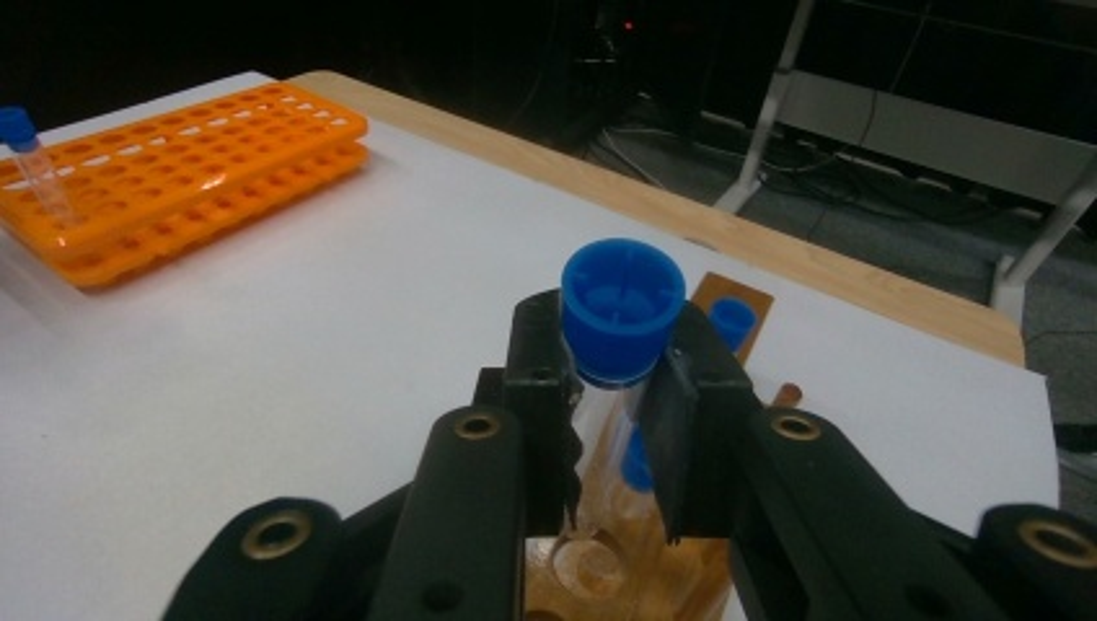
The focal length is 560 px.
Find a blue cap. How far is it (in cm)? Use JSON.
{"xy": [622, 288], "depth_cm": 8.8}
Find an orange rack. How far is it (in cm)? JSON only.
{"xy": [172, 177], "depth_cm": 38.4}
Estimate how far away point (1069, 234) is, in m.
1.738
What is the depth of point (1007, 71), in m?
1.507
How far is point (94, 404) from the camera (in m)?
0.298
